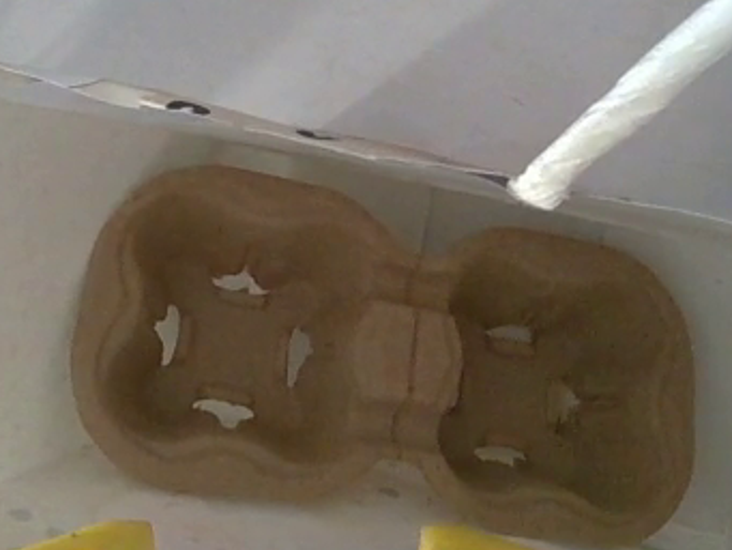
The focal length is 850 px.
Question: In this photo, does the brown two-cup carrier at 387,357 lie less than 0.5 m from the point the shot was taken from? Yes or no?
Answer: Yes.

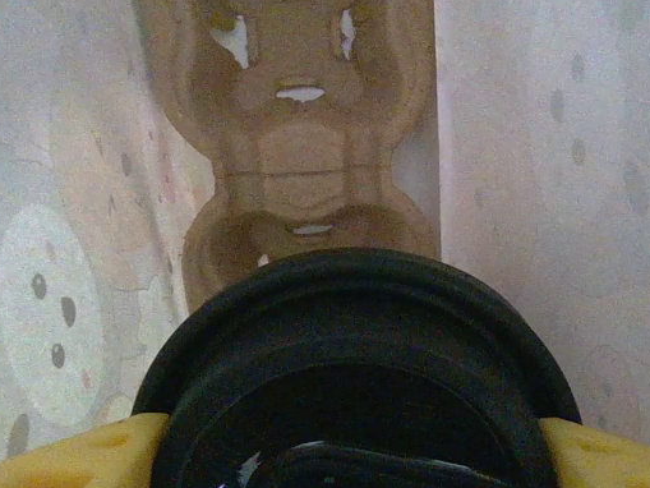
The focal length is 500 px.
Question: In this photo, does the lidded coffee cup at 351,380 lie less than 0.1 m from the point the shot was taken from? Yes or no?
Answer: Yes.

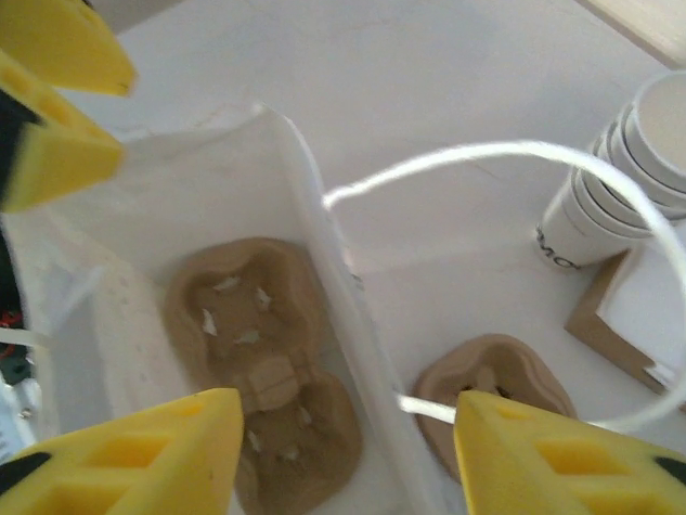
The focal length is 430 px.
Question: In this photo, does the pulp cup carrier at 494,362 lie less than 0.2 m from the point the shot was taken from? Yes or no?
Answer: No.

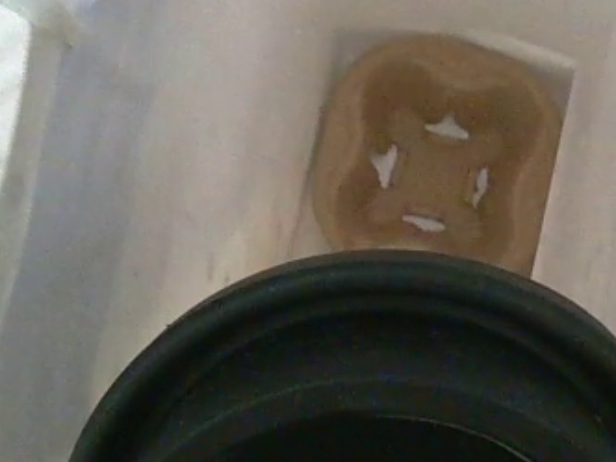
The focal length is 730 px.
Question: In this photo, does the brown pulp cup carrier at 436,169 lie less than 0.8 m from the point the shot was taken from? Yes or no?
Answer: Yes.

